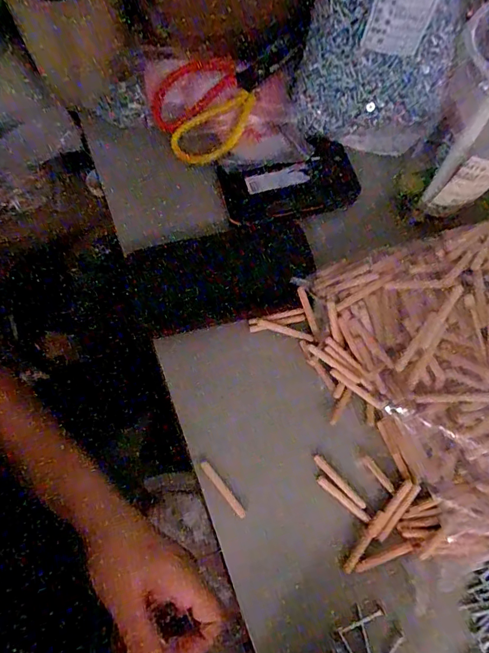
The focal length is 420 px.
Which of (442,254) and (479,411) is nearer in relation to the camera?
(479,411)

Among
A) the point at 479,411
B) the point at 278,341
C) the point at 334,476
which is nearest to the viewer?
the point at 479,411

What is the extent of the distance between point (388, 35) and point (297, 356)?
0.26 metres

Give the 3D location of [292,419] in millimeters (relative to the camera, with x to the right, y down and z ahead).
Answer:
(38, 76, 344)

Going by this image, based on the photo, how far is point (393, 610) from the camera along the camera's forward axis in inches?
11.61

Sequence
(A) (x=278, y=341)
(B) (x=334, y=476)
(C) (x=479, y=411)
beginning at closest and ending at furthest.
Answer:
(C) (x=479, y=411)
(B) (x=334, y=476)
(A) (x=278, y=341)

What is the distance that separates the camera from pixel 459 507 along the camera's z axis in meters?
0.31

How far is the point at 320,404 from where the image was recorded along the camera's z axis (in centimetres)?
34.4

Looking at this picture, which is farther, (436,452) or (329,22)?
(329,22)

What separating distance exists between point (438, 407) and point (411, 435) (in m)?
0.03

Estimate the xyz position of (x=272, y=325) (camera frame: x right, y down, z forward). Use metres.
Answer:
(0.023, 0.001, 0.361)

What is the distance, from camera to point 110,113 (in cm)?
41.4

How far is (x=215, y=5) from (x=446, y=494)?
43.5 cm

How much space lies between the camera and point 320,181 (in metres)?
0.40

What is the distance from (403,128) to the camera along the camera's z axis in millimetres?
423

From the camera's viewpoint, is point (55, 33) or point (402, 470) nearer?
point (402, 470)

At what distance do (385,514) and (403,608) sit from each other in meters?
0.06

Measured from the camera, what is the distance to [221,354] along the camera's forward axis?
1.178 ft

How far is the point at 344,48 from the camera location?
353 mm

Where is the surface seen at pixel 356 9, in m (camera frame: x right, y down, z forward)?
(0.083, -0.239, 0.336)

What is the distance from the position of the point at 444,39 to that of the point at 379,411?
0.30m

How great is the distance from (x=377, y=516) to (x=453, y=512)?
0.05 meters

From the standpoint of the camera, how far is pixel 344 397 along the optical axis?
0.34 m
